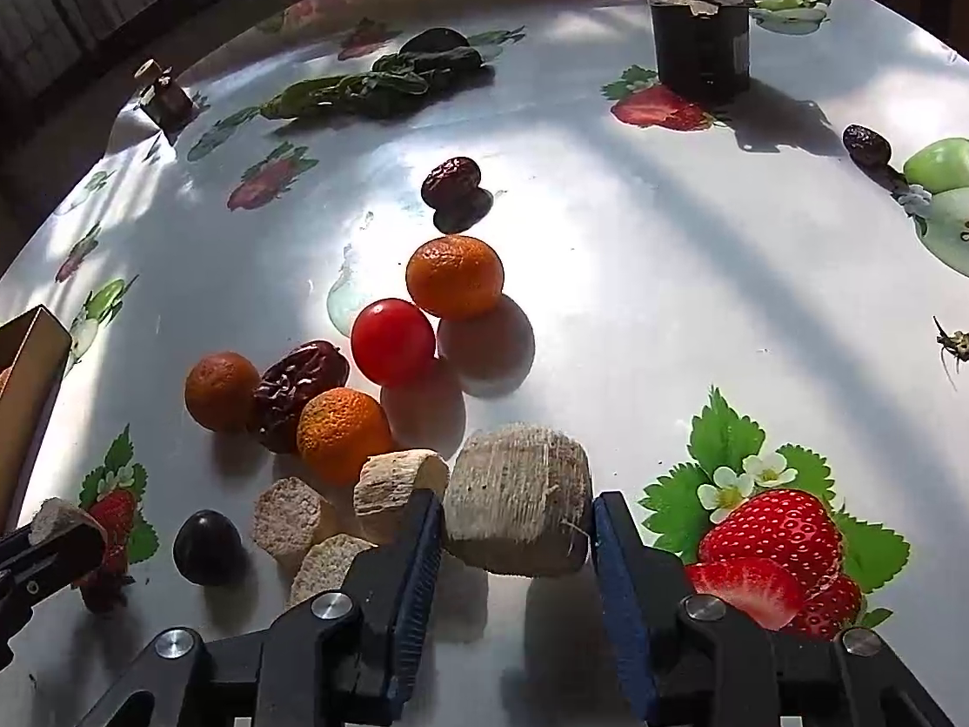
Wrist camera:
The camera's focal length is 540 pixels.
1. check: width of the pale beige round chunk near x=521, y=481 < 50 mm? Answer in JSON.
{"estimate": true}
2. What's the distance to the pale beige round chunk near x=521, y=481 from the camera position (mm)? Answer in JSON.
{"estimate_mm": 118}
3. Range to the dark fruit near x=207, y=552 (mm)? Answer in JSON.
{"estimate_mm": 148}
